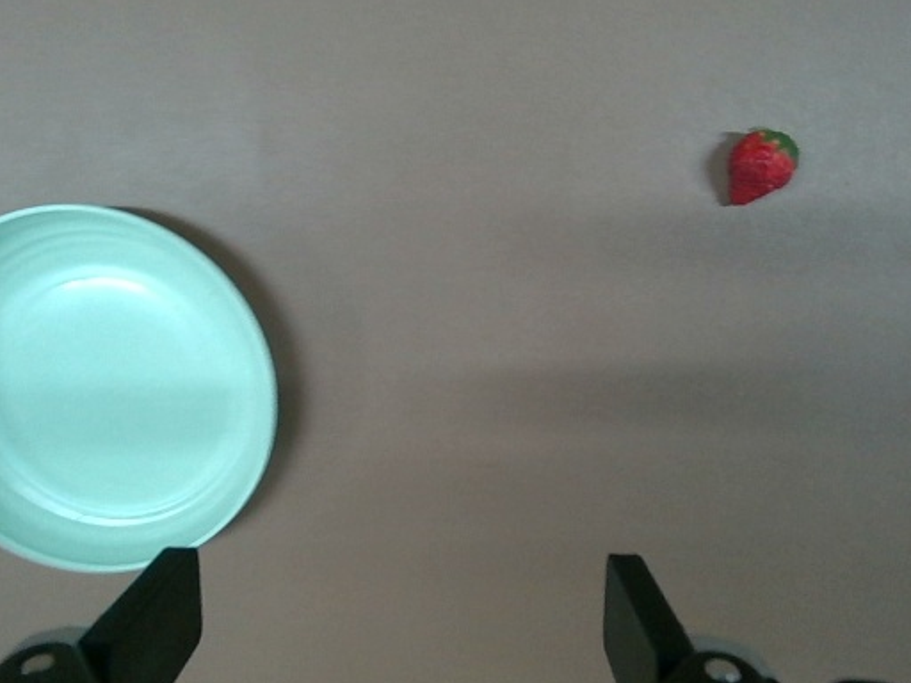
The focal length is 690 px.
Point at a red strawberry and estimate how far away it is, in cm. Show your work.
Position in the image: (764, 159)
Endpoints: (763, 128), (763, 196)
Apparent size = 196 − 128 = 68 px
Real size ≈ 3.3 cm
Depth = focal length × real size ÷ apparent size = 690 × 3.3 ÷ 68 = 33.5 cm
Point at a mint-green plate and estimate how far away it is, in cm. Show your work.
Position in the image: (82, 376)
Endpoints: (84, 207), (84, 570)
Apparent size = 570 − 207 = 363 px
Real size ≈ 19.7 cm
Depth = focal length × real size ÷ apparent size = 690 × 19.7 ÷ 363 = 37.4 cm
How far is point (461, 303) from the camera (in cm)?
37.2
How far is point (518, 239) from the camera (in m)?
0.365
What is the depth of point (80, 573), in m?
0.404
